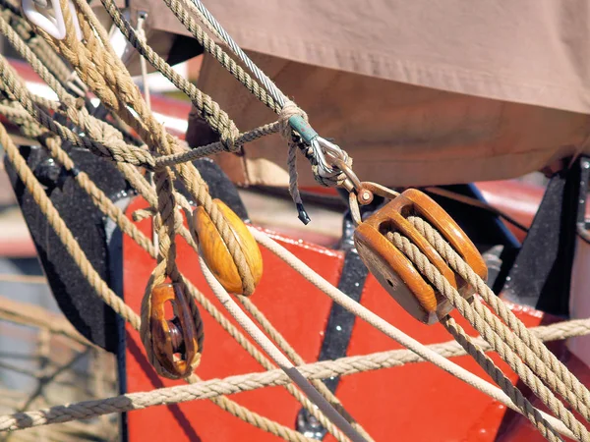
Checking: how far is the spot at (164, 179) from my camera right now? (in m) Leave out the unit.
Answer:
1.89
Would you say the rope knot at pixel (286, 117) or the spot at (349, 16) is farther from the camera?
Answer:
spot at (349, 16)
Of the wooden pulley block at pixel (402, 266) and the spot at (325, 325), which one is farther from the camera?
Answer:
spot at (325, 325)
Now find how far the wooden pulley block at pixel (402, 266) is from the rope knot at pixel (286, 117). (in m) Leave out the unit.
Answer:
0.27
What depth would a depth sensor at the camera report for the spot at (445, 134)? (in m) Leave out the unit.
Answer:
2.51
Determine the distance from the spot at (445, 134) to the spot at (349, 16). (in m) Leave out the unit.
Answer:
0.42
